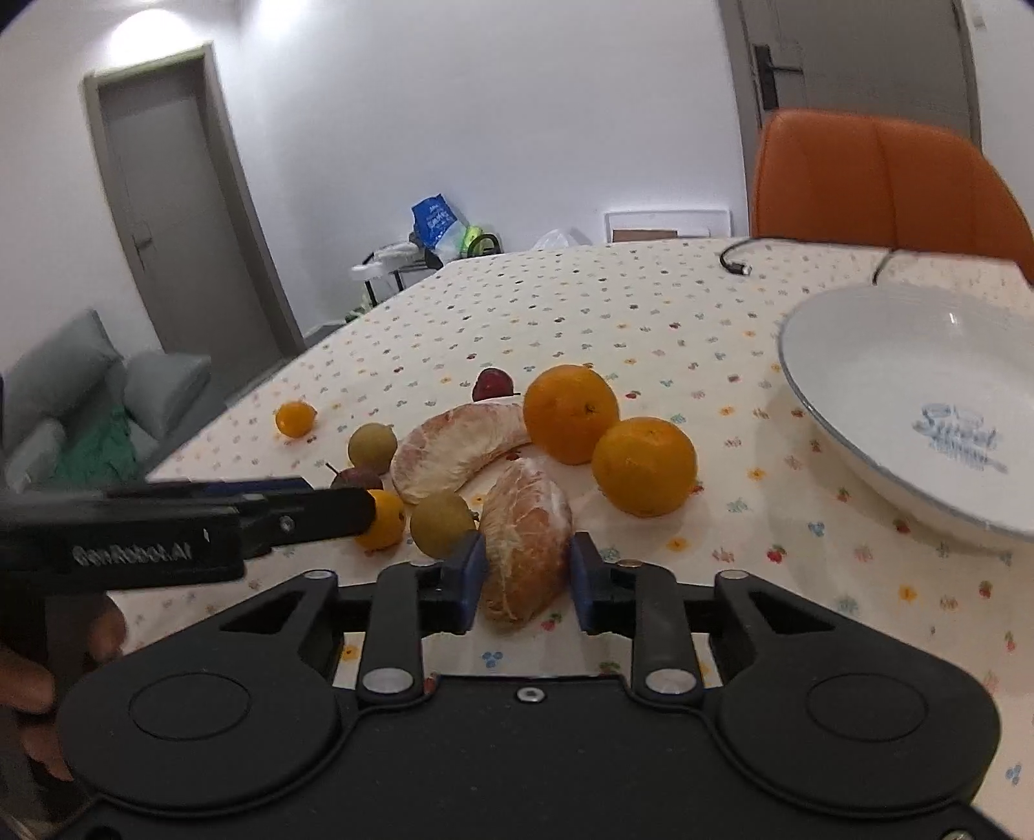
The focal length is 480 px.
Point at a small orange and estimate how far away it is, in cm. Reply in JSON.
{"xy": [569, 406], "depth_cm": 20.3}
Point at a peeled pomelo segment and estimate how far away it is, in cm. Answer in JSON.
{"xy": [525, 514], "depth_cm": 13.6}
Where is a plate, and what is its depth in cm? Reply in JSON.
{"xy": [917, 380], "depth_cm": 20.0}
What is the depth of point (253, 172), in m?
2.126
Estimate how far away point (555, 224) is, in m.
1.778
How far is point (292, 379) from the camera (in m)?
0.385
